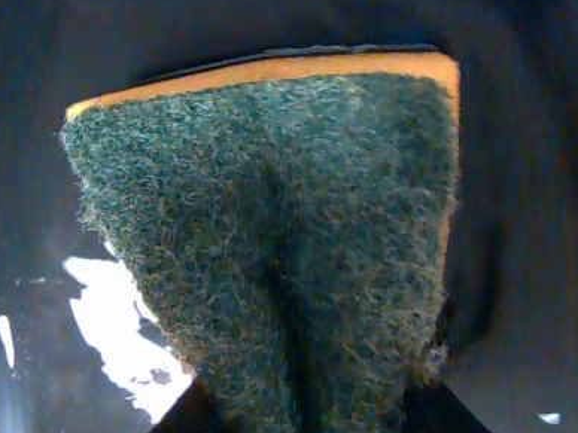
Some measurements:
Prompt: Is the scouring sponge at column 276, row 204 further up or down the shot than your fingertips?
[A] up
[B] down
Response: A

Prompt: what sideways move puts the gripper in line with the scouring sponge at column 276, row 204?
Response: 0.3 centimetres left

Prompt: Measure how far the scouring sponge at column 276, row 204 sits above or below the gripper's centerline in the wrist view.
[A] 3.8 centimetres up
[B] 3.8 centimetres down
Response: A

